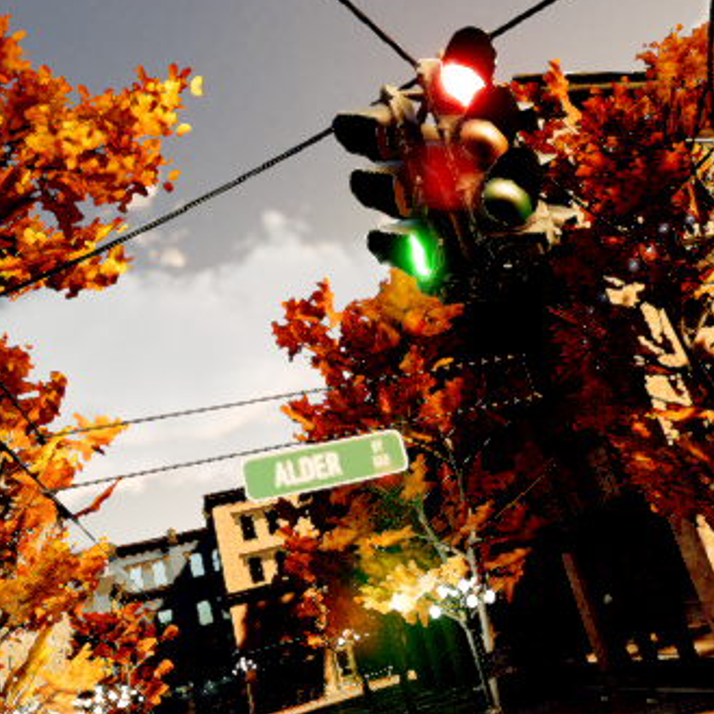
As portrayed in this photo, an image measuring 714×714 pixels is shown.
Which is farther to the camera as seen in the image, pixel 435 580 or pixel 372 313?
pixel 372 313

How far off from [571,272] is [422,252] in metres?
10.1

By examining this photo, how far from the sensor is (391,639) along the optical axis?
71.7ft

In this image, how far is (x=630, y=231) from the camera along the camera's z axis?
495 inches

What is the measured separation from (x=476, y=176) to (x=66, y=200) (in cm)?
736

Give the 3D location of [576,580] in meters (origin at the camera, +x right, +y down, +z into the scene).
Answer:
(5.79, 5.87, 17.58)

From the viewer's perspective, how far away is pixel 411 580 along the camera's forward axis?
14.2 m

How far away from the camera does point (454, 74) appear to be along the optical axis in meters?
2.89

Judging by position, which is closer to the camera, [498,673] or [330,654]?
[498,673]

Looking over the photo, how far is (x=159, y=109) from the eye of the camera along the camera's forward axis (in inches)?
346

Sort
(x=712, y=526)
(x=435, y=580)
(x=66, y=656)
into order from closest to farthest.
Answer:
(x=712, y=526)
(x=435, y=580)
(x=66, y=656)

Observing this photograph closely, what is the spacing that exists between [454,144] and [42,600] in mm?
13164

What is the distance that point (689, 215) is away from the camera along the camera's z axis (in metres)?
9.97

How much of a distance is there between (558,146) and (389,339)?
6881mm

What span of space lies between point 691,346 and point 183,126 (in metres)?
8.68

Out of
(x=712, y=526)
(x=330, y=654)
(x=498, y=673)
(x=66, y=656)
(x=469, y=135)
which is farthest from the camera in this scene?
(x=330, y=654)

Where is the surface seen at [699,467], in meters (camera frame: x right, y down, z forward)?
(5.50, 1.77, 10.65)

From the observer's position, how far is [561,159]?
1254cm

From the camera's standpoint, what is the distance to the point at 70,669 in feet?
41.8

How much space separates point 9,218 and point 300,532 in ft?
135

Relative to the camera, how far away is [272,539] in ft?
163

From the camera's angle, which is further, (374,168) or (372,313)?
(372,313)

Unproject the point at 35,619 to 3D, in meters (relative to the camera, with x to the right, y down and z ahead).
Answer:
(-5.85, 4.85, 13.01)
